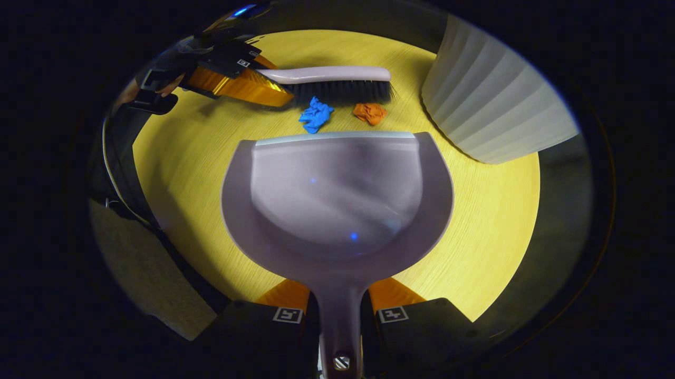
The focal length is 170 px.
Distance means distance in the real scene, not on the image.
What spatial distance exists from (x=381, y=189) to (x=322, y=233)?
75 mm

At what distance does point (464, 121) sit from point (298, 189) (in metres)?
0.218

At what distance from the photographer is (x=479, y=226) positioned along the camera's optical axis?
0.563 feet

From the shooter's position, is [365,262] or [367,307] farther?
[365,262]

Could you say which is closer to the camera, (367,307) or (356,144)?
(367,307)

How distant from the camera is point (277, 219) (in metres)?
0.159

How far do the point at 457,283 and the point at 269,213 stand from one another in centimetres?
26.5

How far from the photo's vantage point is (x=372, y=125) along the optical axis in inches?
7.96

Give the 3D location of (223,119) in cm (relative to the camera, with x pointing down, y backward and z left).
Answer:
(-14.4, -21.2, 19.8)

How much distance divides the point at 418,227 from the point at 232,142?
0.267 metres

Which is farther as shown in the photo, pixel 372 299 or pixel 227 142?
pixel 227 142

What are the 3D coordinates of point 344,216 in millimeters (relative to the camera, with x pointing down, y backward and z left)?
(25, -161, -6)

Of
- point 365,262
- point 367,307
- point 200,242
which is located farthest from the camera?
point 200,242

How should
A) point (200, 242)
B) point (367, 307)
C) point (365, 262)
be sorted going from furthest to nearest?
point (200, 242) > point (365, 262) > point (367, 307)

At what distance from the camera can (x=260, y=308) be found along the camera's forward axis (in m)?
0.064

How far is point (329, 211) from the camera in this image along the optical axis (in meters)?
0.162

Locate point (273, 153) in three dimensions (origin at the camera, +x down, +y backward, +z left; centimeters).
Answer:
(-5.0, -16.9, 7.1)

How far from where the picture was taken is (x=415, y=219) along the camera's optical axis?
5.97 inches

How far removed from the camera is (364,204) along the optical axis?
163 millimetres

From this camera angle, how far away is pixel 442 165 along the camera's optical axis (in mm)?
137

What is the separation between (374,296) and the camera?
8.9cm

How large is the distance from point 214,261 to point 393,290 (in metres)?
0.232

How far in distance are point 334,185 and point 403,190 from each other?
70 mm
